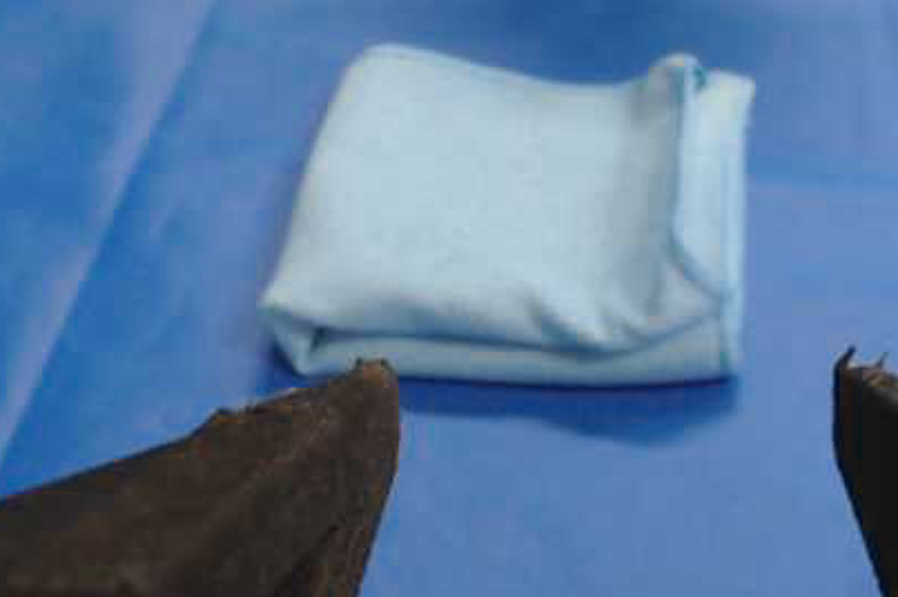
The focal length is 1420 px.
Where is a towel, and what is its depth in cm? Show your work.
Location: (500, 223)
Endpoints: (296, 206), (742, 224)
Span in the image = √((742 - 296)² + (224 - 206)²) = 446 px
Real span ≈ 14.1 cm
Depth = focal length · real span / span in the image = 1420 · 14.1 / 446 = 44.9 cm
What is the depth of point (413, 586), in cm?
37.1
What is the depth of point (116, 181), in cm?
48.6
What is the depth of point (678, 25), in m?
0.558
